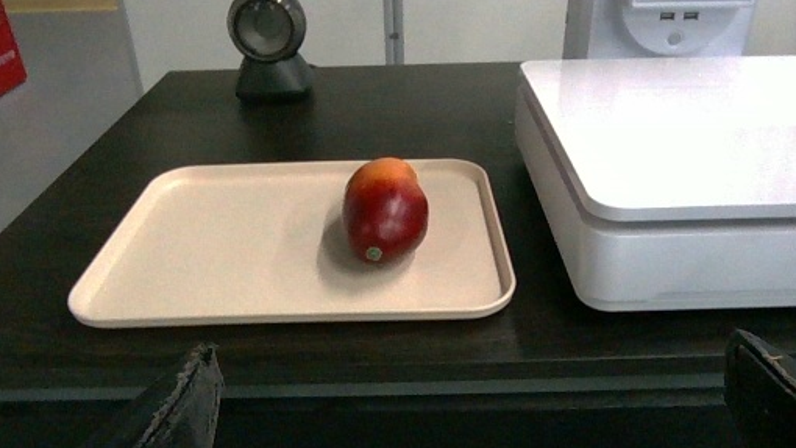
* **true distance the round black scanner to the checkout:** 424 millimetres
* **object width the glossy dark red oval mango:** 65 millimetres
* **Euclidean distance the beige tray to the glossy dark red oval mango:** 146 millimetres
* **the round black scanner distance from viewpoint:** 748 millimetres
